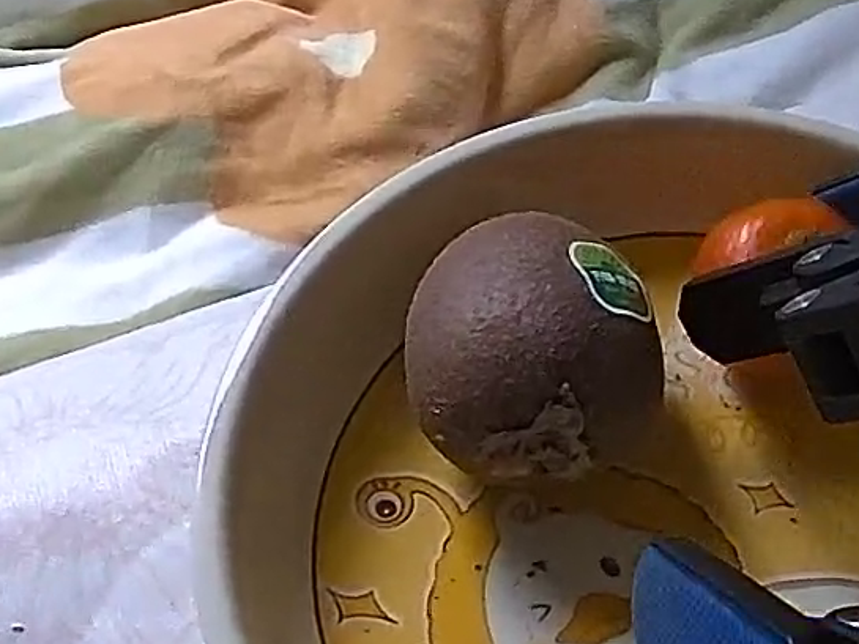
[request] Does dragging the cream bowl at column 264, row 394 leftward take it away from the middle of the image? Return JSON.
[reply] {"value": "yes"}
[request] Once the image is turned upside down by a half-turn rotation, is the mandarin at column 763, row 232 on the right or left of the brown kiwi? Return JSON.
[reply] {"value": "left"}
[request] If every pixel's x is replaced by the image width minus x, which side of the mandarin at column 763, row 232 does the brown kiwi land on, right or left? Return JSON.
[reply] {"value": "right"}
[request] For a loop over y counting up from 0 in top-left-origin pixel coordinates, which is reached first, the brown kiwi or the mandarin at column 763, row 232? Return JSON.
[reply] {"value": "the mandarin"}
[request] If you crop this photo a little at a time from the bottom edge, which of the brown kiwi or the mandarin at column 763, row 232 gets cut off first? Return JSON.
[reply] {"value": "the brown kiwi"}
